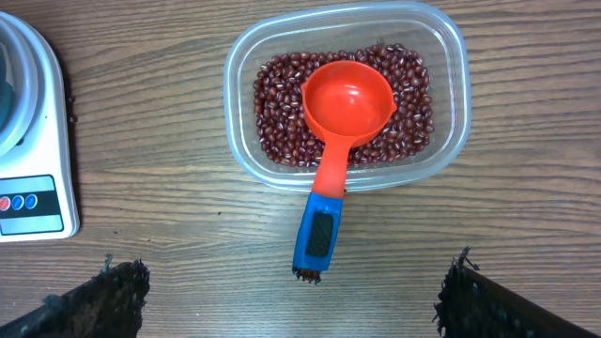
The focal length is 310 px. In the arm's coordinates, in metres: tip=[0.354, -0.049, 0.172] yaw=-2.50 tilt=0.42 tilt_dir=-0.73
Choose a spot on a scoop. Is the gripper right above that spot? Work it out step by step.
Scoop: pixel (349, 106)
Where the gripper would land: (312, 223)
Gap right in the image: about 0.026 m
Gap up in the image: about 0.079 m
Image right, in the arm's axes = (cos(yaw), sin(yaw)) = (cos(-2.50), sin(-2.50)) = (-0.801, -0.598)
Image up, in the arm's axes = (-sin(yaw), cos(yaw)) = (0.598, -0.801)
Move = gap right * image right + gap up * image up = 0.026 * (-0.801, -0.598) + 0.079 * (0.598, -0.801) = (0.026, -0.079) m
Target = tip + move = (0.354, -0.049) + (0.026, -0.079) = (0.380, -0.128) m
Length of the move = sqrt(0.026^2 + (-0.079)^2) = 0.083 m
Lined up (within 0.02 m)? 0.083 >= 0.02, so no
